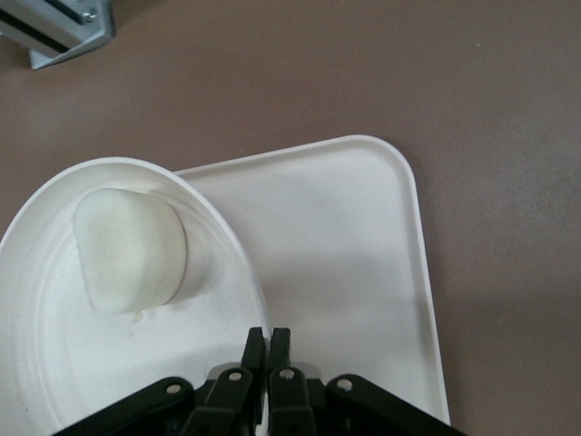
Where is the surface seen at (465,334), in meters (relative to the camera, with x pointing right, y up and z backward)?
(0.098, -0.065, -0.197)

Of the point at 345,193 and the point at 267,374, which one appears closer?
the point at 267,374

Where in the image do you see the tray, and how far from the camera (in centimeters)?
[345, 246], 21.5 centimeters

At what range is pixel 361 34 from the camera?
22.7 cm

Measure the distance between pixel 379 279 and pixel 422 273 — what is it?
0.082 feet

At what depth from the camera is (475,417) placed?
0.634 ft

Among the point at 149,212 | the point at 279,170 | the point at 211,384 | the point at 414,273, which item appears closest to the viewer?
the point at 211,384

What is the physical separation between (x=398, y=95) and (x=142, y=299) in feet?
0.615

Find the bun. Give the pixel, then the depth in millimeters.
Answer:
(132, 250), 169 millimeters

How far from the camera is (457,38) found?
20.9 centimetres

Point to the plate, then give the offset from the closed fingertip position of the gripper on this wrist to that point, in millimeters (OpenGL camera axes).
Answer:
[54,354], offset (-141, -26, -57)

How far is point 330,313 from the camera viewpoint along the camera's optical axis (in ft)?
0.706

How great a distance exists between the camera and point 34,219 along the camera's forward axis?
7.93 inches

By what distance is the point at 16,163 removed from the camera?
30.7cm

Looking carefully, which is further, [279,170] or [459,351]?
[279,170]

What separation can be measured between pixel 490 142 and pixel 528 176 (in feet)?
0.091

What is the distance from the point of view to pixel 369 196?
0.699 feet

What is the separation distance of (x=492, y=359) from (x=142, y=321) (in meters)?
0.201

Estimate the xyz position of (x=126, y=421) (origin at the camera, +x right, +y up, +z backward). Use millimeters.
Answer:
(-45, -55, -94)

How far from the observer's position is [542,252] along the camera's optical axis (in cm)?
18.9
